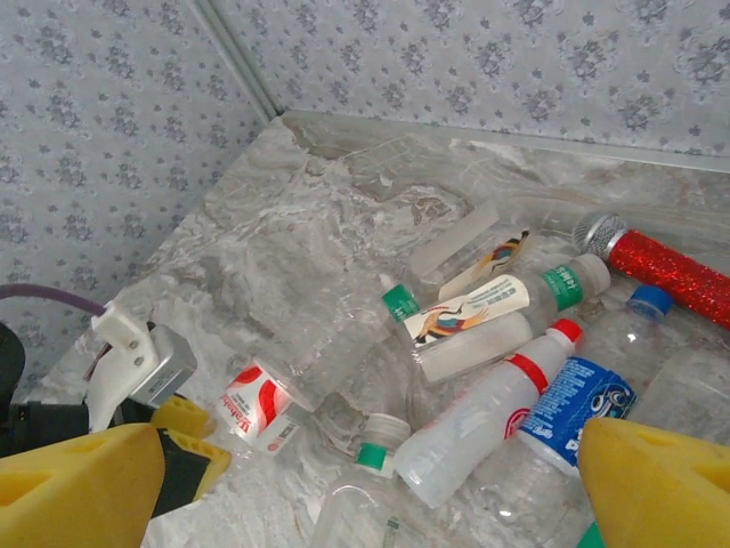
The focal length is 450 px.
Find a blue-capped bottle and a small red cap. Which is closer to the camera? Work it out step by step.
Blue-capped bottle: at (530, 488), depth ≈ 36.6 cm
Small red cap: at (566, 325), depth ≈ 40.4 cm
Depths: 36.6 < 40.4
Closer to the camera: blue-capped bottle
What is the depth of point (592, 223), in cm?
43.1
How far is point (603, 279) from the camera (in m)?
0.418
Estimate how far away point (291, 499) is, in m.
0.433
